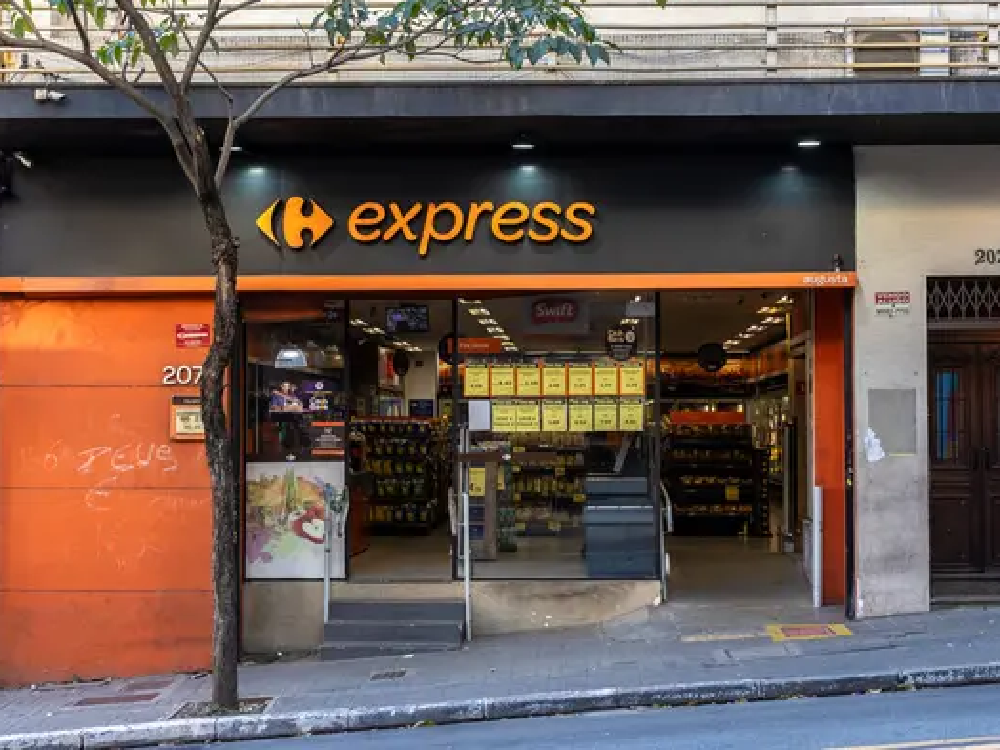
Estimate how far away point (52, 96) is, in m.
9.117
